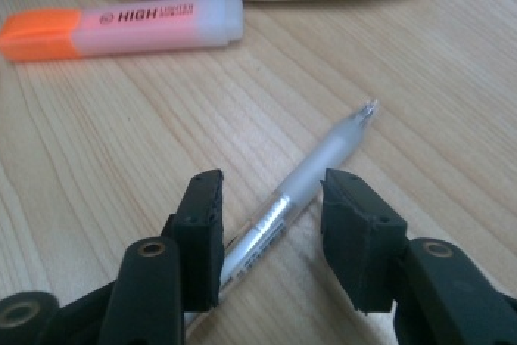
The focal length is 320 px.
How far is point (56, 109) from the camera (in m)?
0.148
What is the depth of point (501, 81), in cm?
13.0
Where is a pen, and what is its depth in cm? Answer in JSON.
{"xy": [295, 193], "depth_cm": 10.9}
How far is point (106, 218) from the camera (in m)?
0.121
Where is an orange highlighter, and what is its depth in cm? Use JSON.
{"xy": [49, 33], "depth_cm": 15.2}
